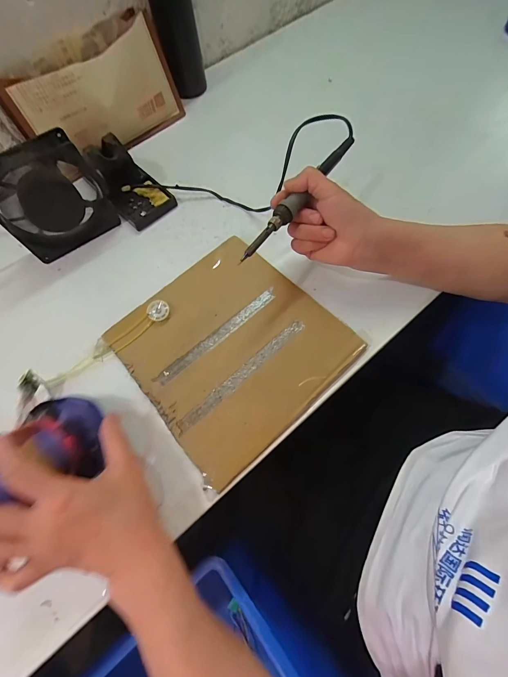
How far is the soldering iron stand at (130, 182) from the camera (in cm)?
42.2
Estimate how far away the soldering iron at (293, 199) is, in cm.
32.7
